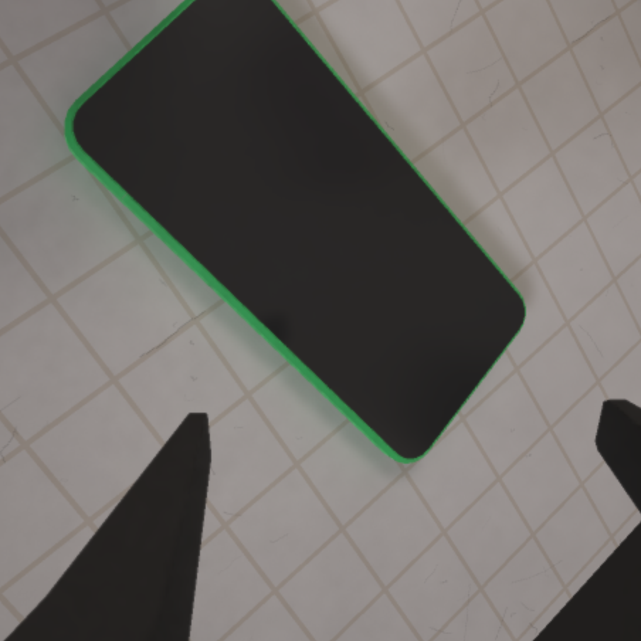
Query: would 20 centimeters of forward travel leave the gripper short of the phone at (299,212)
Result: No
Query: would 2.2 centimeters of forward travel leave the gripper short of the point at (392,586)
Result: Yes
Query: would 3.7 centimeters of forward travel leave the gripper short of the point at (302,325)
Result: Yes
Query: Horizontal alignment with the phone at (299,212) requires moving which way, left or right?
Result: That's left.
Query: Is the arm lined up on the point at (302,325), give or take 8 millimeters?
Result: No
